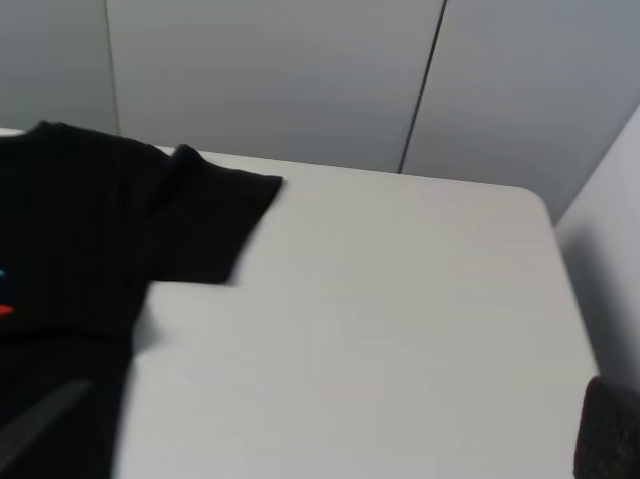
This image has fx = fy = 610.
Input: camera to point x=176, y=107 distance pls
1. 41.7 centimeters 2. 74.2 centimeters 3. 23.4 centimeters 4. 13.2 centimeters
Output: 2.
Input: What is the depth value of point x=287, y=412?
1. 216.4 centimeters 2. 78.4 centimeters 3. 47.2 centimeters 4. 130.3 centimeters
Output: 3.
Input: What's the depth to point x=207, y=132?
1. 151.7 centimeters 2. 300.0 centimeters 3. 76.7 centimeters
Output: 3.
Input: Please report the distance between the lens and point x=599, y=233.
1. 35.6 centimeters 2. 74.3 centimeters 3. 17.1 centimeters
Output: 2.
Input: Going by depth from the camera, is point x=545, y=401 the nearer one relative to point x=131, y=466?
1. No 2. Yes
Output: 1.
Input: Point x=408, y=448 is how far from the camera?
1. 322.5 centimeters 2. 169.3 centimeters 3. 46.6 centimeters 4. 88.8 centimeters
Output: 3.
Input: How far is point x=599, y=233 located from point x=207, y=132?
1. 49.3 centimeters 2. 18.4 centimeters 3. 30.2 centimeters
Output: 1.
